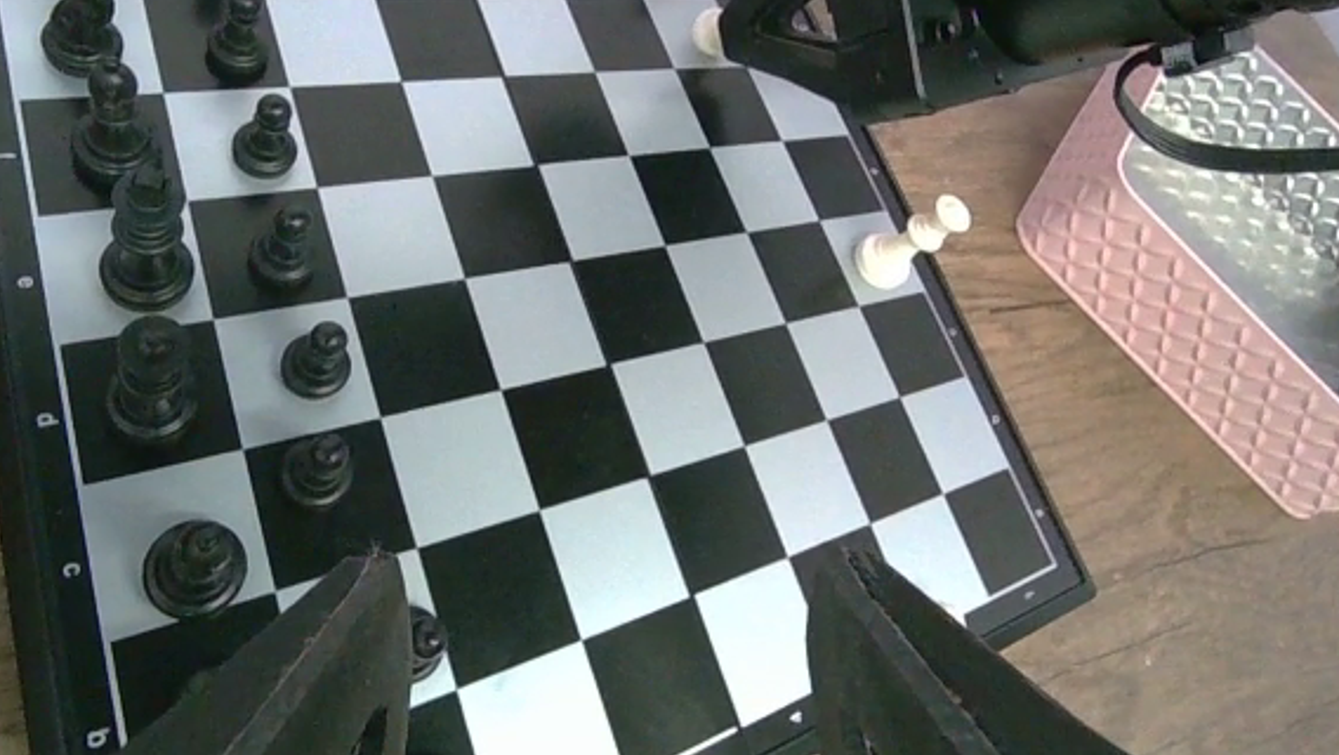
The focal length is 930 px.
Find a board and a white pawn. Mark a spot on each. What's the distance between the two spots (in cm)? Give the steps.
Board: pixel (630, 395), depth ≈ 25.1 cm
White pawn: pixel (882, 258), depth ≈ 30.2 cm
Difference in the image plane ≈ 9.2 cm
Depth difference = 30.2 - 25.1 = 5.1 cm
Total distance = √(difference in the image plane² + depth difference²) = √(9.2² + 5.1²) = 10.5 cm
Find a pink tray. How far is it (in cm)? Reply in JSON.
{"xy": [1269, 289], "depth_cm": 44.4}
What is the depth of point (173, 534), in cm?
18.5
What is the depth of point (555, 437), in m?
0.236
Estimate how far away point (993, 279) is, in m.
0.360
